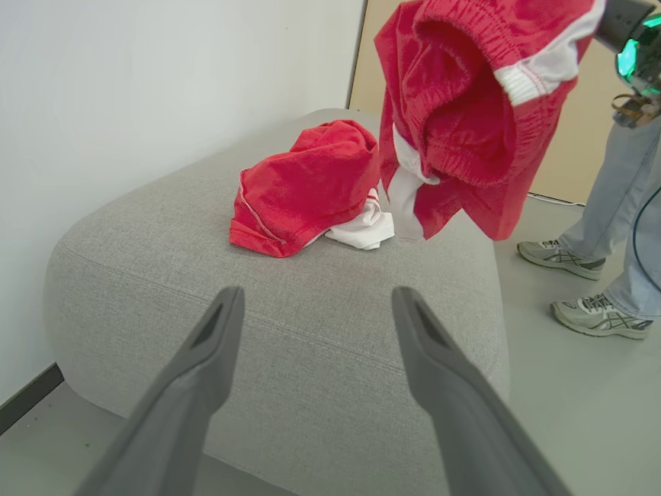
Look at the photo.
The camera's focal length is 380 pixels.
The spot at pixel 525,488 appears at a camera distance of 5.3 cm.
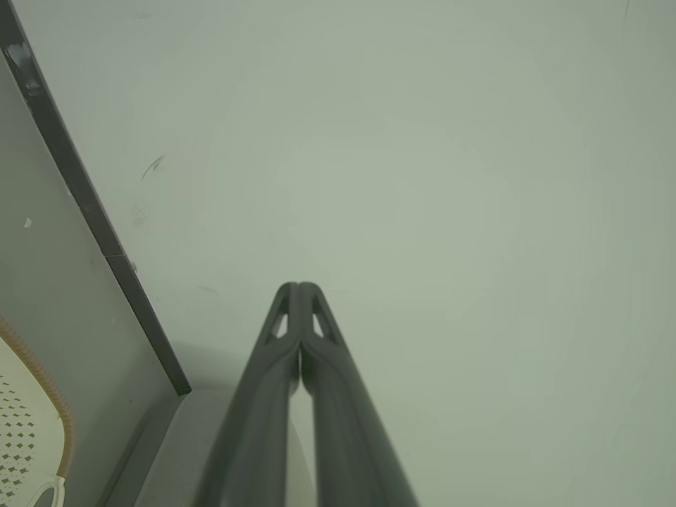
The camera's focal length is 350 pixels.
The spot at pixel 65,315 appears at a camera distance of 54.1 cm.
